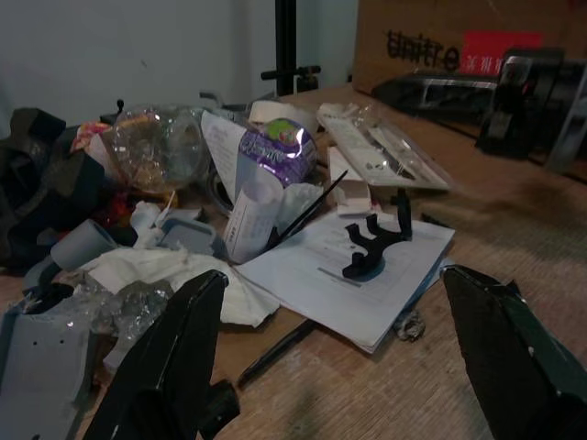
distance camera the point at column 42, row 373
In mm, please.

It's 180 mm away.

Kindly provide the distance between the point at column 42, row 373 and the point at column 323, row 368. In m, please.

approx 0.137 m

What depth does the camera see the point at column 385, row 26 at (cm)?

55.0 cm, roughly.

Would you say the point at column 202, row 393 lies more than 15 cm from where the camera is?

no

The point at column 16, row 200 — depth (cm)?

25.6 cm from the camera.

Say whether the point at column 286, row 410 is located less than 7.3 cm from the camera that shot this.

no

